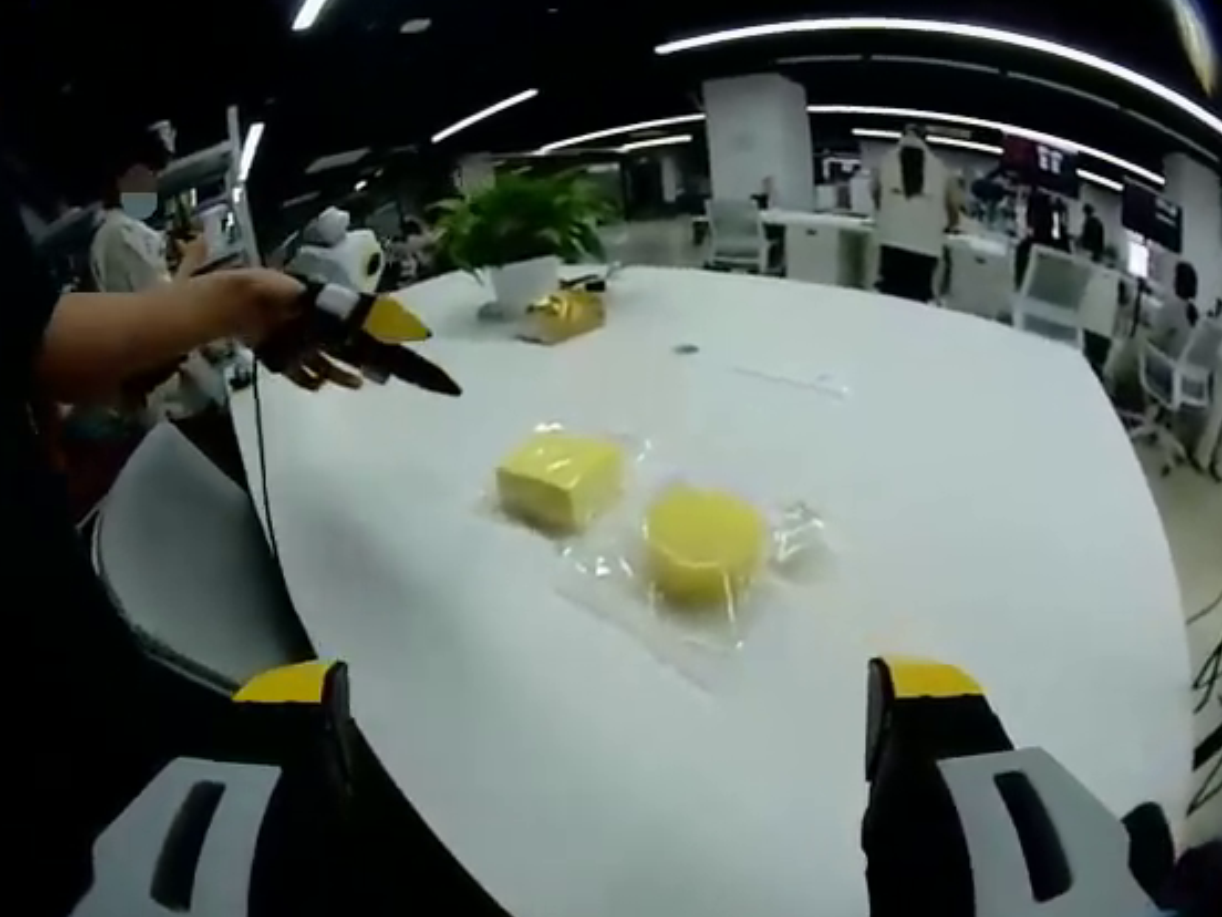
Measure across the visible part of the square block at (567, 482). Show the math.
Real size: about 10.3 cm
Endpoints: (496, 470), (620, 492)
Size in pixels = sqrt((620 - 496)^2 + (492 - 470)^2) = 126 px
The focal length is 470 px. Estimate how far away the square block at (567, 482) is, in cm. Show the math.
Depth = focal length * real size / size in pixels = 470 * 10.3 / 126 = 38.4 cm
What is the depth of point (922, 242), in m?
1.86
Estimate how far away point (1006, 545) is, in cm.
26.2
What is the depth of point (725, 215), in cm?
302.2
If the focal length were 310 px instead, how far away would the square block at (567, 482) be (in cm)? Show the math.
Depth = focal length * real size / size in pixels = 310 * 10.3 / 126 = 25.3 cm
